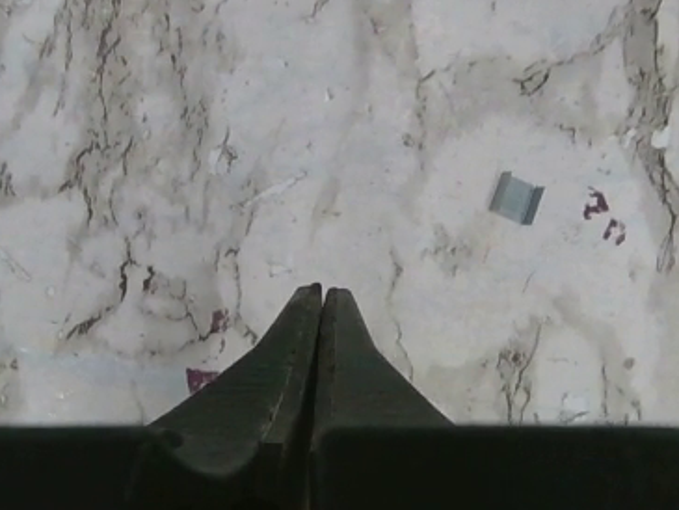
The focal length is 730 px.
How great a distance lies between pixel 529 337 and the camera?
234 millimetres

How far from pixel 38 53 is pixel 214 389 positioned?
0.139 meters

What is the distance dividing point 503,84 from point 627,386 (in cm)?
10.9

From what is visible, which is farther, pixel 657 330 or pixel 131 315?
pixel 657 330

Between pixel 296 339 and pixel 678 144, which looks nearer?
pixel 296 339

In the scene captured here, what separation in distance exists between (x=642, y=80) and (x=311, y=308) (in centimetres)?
16.4

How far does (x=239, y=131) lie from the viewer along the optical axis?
20.8cm

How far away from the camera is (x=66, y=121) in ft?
0.646

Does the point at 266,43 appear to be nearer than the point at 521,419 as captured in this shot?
Yes

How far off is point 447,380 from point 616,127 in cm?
10.0

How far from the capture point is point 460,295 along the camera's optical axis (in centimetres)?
22.8

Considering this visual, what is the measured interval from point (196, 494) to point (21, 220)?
0.171 meters

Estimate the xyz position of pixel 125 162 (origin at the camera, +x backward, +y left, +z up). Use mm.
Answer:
(-201, 59, 25)

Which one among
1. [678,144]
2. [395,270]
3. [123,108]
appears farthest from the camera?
[678,144]

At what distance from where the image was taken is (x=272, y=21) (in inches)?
8.19

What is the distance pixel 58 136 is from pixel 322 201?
75 mm

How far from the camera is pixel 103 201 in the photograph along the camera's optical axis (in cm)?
20.1

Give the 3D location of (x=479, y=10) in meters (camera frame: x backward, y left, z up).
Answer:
(-0.223, -0.044, 0.076)

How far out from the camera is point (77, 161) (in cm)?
19.8

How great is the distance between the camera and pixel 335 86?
214 mm

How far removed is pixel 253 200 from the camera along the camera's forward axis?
21.0 cm

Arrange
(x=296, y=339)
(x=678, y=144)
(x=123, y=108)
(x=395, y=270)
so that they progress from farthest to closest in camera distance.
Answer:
(x=678, y=144)
(x=395, y=270)
(x=123, y=108)
(x=296, y=339)

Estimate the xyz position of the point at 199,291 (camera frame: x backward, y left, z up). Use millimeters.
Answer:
(-209, 39, -10)
